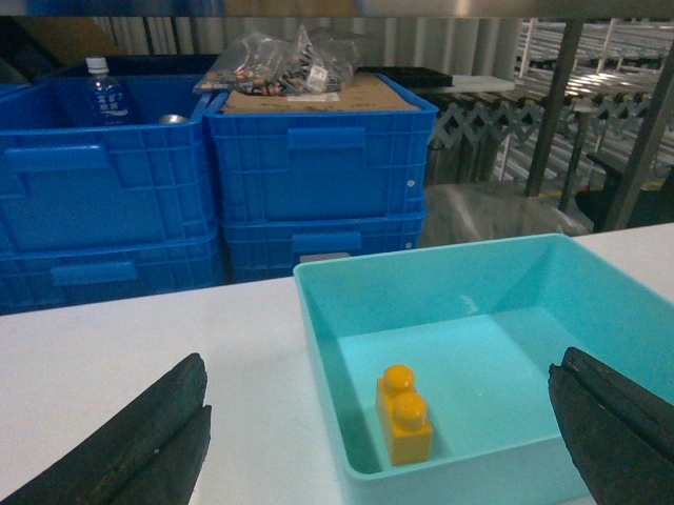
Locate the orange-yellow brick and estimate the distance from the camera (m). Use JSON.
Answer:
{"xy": [405, 416], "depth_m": 0.320}

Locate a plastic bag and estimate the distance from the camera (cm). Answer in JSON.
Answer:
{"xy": [285, 63], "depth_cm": 74.2}

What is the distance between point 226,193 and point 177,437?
559mm

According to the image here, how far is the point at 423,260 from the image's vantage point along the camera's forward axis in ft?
1.52

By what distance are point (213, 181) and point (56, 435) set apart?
0.37 metres

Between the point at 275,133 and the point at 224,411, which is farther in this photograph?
the point at 275,133

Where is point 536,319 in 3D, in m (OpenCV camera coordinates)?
(0.227, 0.067, 0.512)

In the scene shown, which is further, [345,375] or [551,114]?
[551,114]

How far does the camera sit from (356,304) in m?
0.47

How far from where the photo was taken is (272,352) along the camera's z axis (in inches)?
18.32

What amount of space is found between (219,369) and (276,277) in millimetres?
253

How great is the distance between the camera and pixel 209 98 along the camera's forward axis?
0.67 m

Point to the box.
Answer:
(442, 285)

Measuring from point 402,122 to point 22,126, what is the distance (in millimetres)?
603

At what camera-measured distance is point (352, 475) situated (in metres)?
0.23

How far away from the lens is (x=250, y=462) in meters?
0.35

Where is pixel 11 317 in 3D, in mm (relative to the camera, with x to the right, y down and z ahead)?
(-412, 65, 519)

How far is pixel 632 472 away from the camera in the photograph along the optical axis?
77 mm

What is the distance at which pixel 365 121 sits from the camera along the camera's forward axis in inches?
22.85
